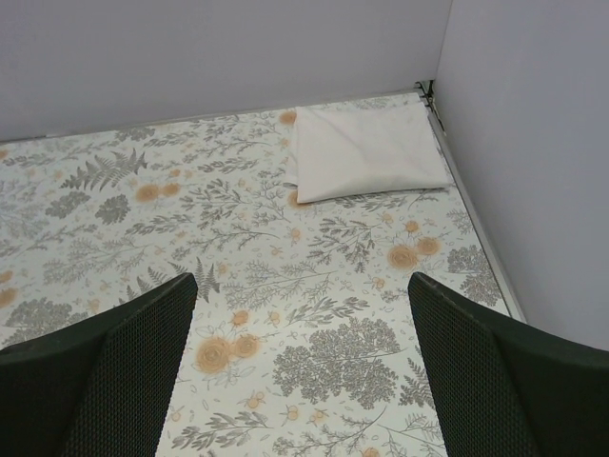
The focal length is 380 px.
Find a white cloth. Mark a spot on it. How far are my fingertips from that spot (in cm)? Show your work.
Where the fingertips would meet: pixel (301, 281), depth ≈ 14.9 cm
White cloth: pixel (366, 151), depth ≈ 60.8 cm
Ahead = object depth - fingertip depth = 60.8 - 14.9 = 45.9 cm
Right of the fingertips ≈ 10.2 cm
Down from the fingertips ≈ -15.1 cm
Total distance = √(ahead² + right² + down²) = √(45.9² + 10.2² + (-15.1)²) = 49.4 cm
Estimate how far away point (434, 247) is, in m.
0.52
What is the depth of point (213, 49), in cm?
64.2
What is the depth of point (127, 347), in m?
0.09
